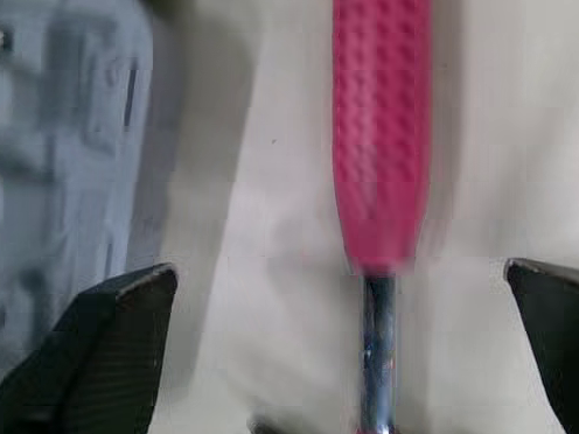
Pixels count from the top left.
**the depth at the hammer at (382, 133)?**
0.097 metres

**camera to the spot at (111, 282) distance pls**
0.083 metres

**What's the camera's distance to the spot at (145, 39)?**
0.106 metres

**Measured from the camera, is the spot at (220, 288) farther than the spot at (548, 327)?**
yes

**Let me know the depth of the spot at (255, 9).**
0.112 metres

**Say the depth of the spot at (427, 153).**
0.101 metres

